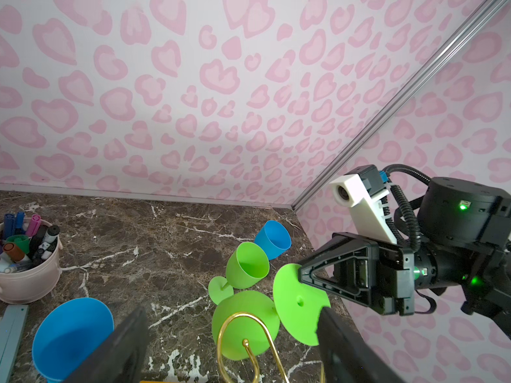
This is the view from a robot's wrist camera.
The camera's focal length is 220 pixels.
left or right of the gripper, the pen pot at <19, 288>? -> Left.
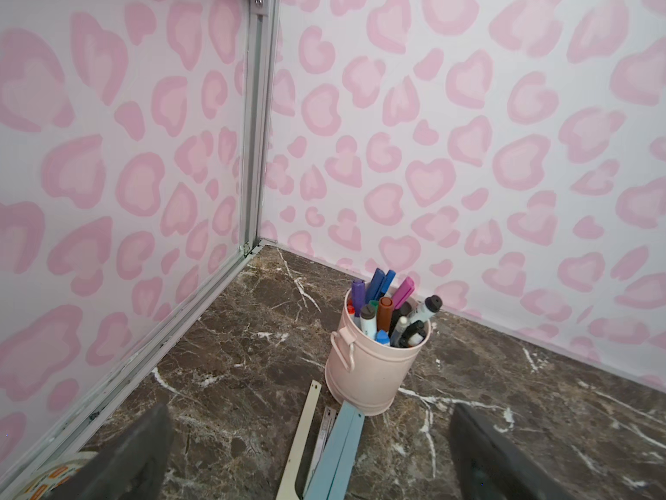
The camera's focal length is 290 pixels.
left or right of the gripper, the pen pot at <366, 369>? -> Right.
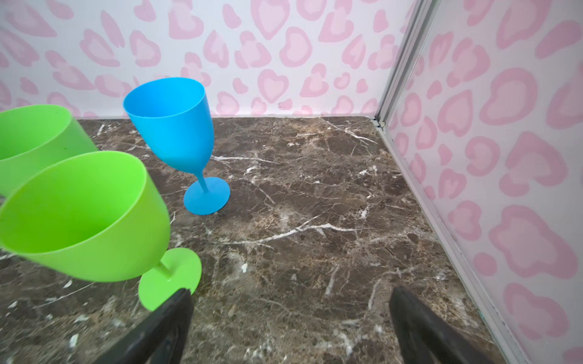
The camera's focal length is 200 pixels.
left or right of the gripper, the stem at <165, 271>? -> Left.
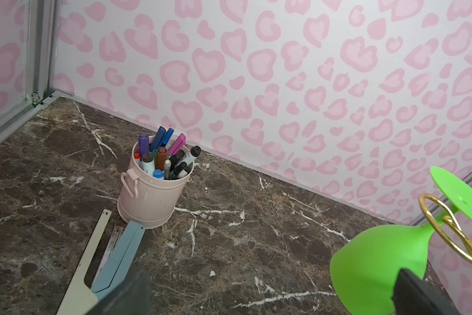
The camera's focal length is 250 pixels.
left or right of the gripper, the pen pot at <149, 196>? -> Left.
